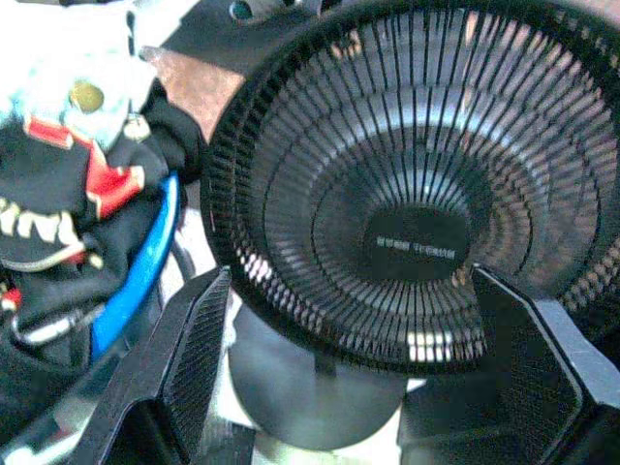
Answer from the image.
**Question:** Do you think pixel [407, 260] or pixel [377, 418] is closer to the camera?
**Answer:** Pixel [407, 260]

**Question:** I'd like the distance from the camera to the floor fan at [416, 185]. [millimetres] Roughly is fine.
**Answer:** 268 millimetres

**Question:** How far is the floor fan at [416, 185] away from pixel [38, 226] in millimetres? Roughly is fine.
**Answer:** 218 millimetres

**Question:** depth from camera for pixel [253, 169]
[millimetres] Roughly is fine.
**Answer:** 288 millimetres

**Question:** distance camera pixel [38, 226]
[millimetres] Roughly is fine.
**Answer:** 184 millimetres

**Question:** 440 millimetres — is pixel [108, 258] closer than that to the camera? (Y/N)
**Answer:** Y

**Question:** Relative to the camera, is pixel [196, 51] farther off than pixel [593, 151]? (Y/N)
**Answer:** Y

